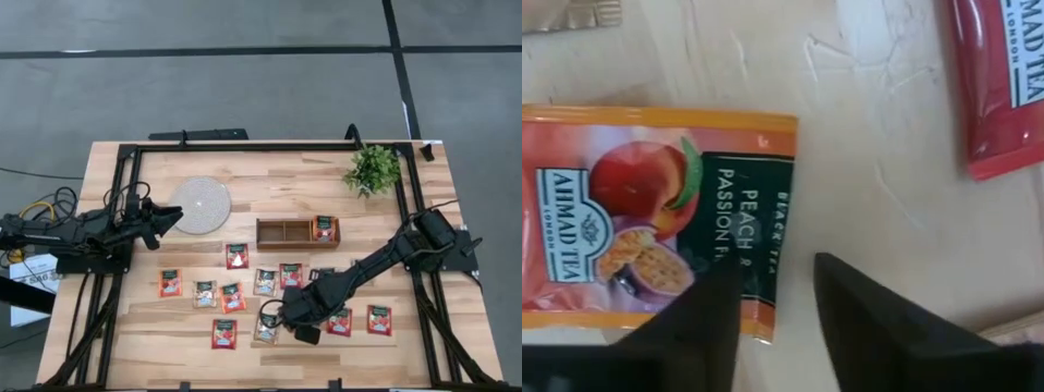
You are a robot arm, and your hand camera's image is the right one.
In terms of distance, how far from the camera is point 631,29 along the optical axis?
0.090 meters

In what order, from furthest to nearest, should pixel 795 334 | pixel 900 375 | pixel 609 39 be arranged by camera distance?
pixel 795 334
pixel 609 39
pixel 900 375

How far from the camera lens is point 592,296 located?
0.096m

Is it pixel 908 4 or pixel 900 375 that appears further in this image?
pixel 908 4

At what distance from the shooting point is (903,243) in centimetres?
10.9

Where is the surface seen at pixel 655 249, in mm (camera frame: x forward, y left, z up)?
(95, 33, -14)

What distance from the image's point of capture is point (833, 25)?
0.309ft

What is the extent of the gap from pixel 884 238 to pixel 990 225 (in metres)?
0.029

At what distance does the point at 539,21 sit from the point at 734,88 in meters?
0.050

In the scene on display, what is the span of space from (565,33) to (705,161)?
1.83 inches

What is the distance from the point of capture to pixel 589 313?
9.7cm

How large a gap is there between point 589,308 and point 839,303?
0.214ft

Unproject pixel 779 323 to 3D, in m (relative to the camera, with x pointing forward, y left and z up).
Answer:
(0.112, 0.001, -0.037)

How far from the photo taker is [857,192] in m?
0.105

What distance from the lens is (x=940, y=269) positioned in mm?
112

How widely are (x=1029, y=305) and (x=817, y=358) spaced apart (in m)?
0.063

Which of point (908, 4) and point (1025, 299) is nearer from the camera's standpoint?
point (908, 4)

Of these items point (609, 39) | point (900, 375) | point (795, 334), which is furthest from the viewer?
point (795, 334)

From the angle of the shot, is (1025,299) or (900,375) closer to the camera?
(900,375)

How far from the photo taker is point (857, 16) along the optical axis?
3.71 inches

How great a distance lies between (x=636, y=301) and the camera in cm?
9.8

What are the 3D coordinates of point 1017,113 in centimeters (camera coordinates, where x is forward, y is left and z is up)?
(9.9, -5.7, 2.0)

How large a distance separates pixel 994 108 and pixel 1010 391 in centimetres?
7.6
